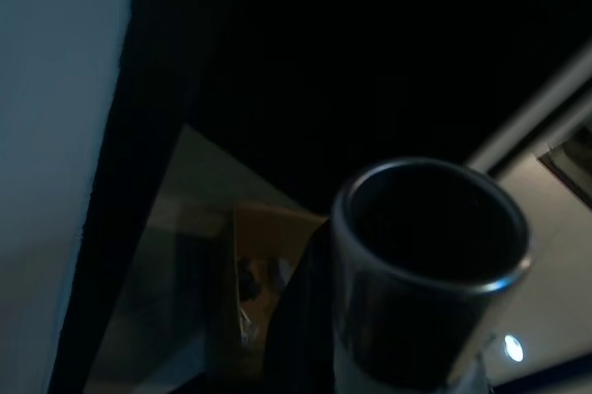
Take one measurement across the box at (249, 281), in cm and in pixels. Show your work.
Real size ≈ 33.4 cm
Edges: (210, 375), (280, 208)
Apparent size = √((280 - 210)² + (375 - 208)²) = 181 px
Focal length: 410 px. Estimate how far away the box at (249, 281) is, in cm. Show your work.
Distance = focal length × real size / apparent size = 410 × 33.4 / 181 = 75.7 cm
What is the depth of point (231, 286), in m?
0.73
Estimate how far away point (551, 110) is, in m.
0.85
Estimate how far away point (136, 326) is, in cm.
74.2
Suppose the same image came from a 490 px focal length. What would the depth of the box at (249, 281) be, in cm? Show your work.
Distance = focal length × real size / apparent size = 490 × 33.4 / 181 = 90.4 cm
